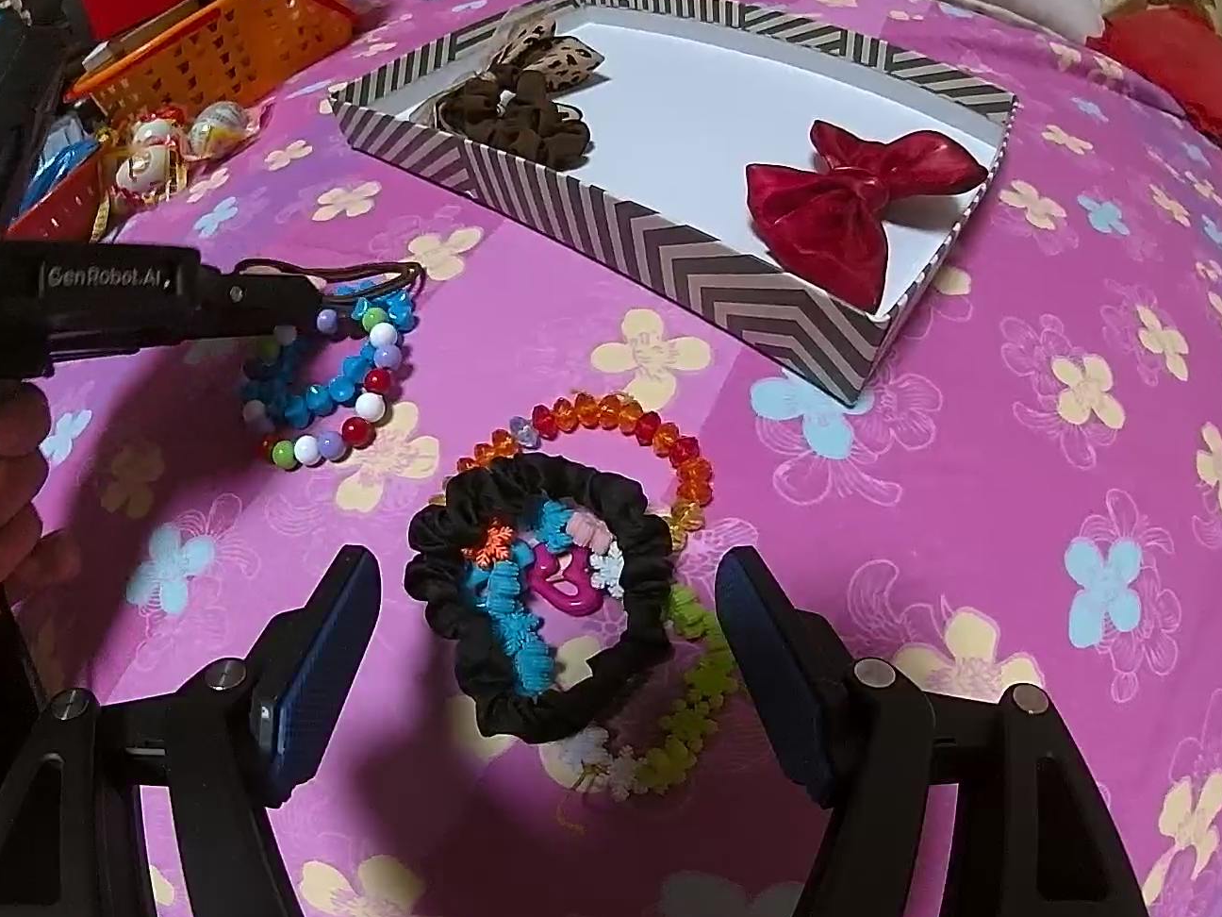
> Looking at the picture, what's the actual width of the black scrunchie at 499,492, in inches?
My estimate is 2.2 inches.
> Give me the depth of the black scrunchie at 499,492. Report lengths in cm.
That's 13.8 centimeters.
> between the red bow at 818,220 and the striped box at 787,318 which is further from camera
I think the red bow.
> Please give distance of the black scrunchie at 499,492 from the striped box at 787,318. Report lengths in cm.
Around 9.4 centimeters.
